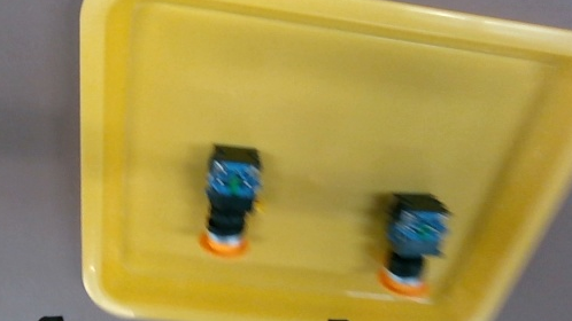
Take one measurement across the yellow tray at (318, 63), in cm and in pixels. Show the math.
Physical size: about 33.4 cm
Opposite edges: (80, 134), (569, 187)
Apparent size = sqrt((569 - 80)^2 + (187 - 134)^2) = 492 px
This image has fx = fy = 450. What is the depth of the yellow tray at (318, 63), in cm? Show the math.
Depth = focal length * physical size / apparent size = 450 * 33.4 / 492 = 30.5 cm
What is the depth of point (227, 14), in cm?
28.1
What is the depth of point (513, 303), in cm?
39.9
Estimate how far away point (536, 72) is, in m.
0.300
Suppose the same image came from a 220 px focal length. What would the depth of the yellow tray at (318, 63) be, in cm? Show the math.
Depth = focal length * physical size / apparent size = 220 * 33.4 / 492 = 14.9 cm
